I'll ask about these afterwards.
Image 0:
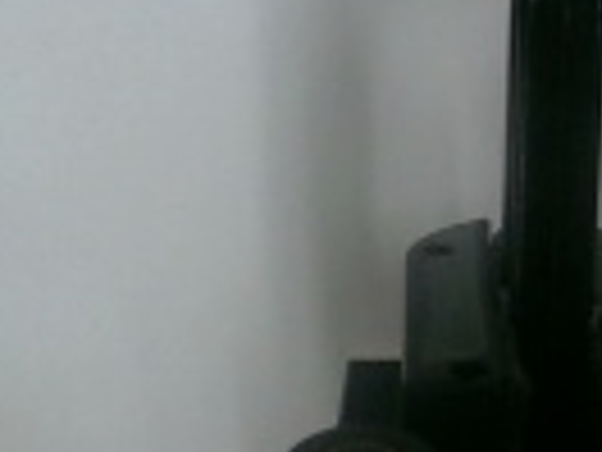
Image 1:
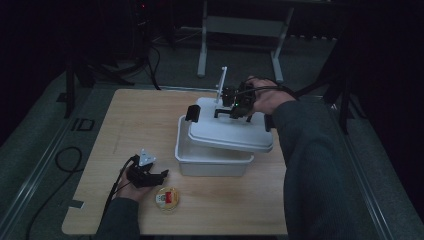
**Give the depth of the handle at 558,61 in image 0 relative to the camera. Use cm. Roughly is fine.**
8

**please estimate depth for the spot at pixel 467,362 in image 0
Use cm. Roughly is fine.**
8

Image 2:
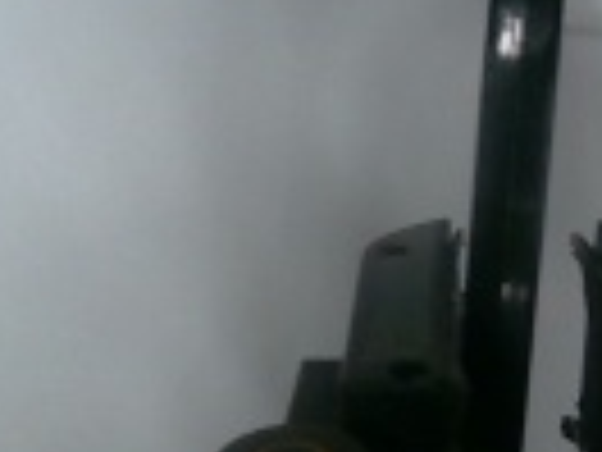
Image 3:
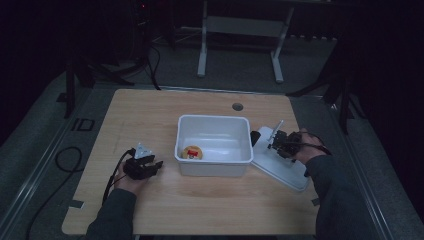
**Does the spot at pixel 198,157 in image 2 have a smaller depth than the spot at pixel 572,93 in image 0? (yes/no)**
No

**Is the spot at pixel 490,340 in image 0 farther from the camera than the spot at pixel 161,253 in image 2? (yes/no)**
No

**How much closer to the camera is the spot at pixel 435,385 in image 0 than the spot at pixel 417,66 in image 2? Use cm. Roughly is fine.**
8

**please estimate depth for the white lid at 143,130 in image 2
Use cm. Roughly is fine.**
15

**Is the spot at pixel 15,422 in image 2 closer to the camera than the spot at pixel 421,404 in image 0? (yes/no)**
No

